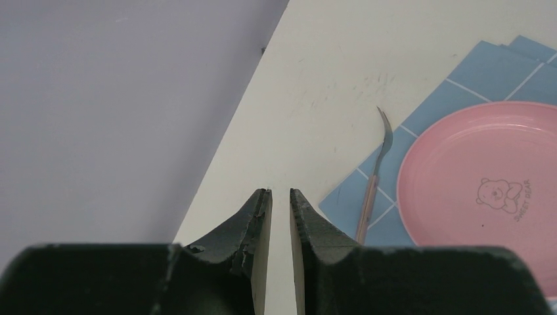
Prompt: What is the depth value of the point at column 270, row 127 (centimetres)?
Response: 53.5 cm

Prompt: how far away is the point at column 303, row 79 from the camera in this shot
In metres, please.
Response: 0.526 m

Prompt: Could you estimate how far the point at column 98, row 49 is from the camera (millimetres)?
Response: 432 mm

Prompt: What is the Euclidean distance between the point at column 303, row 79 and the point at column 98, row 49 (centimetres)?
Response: 33.6 cm

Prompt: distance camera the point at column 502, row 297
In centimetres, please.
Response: 3.0 cm

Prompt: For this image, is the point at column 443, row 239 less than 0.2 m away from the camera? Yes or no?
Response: no

